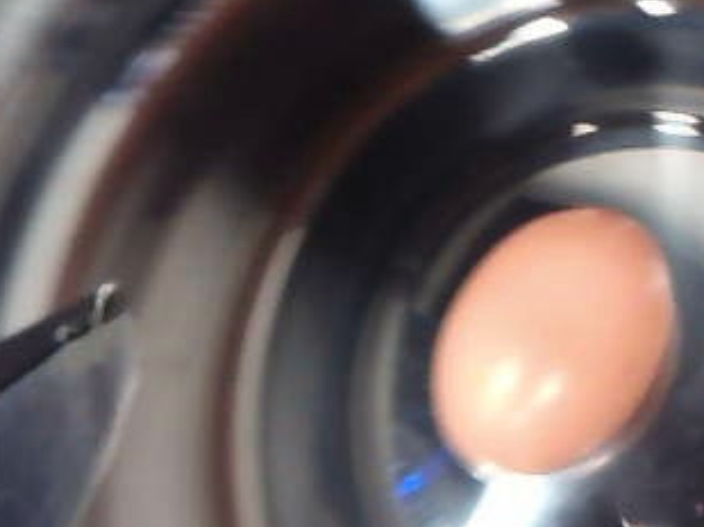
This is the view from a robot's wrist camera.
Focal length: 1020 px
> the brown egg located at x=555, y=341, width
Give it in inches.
1.9
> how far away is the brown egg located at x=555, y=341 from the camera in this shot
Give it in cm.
19.7
